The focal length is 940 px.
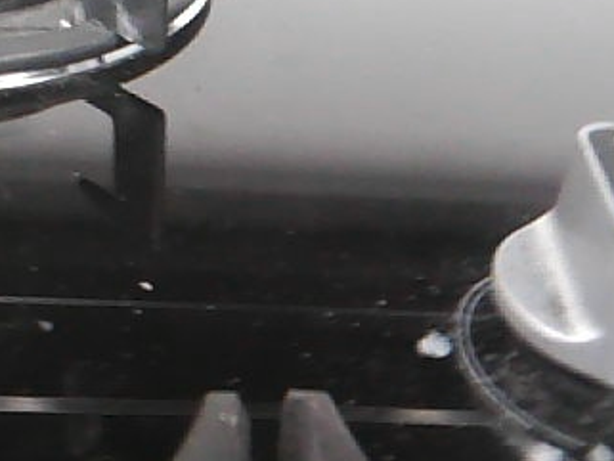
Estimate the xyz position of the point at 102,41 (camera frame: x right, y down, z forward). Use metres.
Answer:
(-0.060, -0.055, 0.272)

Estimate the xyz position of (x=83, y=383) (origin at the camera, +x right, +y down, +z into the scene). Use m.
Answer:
(-0.043, 0.029, 0.181)

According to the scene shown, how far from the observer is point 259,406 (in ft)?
0.579

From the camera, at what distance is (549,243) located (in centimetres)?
18.6

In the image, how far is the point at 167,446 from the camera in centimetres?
16.7

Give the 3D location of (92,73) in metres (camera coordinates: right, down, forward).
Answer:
(-0.063, -0.046, 0.272)

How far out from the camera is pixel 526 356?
18.8cm

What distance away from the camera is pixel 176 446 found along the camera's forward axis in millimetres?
168

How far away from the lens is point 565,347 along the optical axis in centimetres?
17.1

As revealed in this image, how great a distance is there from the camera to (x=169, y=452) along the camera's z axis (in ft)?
0.546

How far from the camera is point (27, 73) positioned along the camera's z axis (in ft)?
0.858

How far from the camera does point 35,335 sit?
0.628 ft
